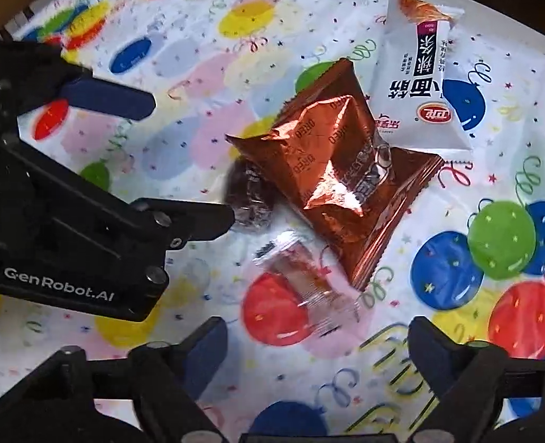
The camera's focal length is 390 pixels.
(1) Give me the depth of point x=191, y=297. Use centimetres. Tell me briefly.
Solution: The estimated depth of point x=191, y=297 from the camera is 22cm.
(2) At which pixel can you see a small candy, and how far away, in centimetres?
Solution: x=306, y=284, 21cm
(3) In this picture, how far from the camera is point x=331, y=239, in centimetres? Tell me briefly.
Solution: Point x=331, y=239 sits 20cm from the camera.
